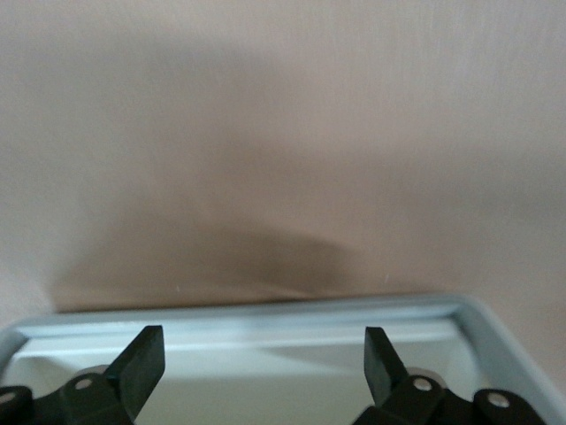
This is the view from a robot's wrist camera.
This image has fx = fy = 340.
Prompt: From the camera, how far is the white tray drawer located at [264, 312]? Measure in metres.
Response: Roughly 0.201 m.

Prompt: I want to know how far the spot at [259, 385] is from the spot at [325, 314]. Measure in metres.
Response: Roughly 0.063 m.

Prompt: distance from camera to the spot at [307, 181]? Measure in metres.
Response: The camera is 0.176 m from the spot at [307, 181].

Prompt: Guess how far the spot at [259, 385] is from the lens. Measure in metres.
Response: It's 0.208 m away.

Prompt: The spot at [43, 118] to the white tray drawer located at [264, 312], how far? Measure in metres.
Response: About 0.154 m apart.

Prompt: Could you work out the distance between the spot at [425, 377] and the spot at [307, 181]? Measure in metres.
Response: Straight line: 0.103 m.

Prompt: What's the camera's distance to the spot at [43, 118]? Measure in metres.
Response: About 0.169 m.

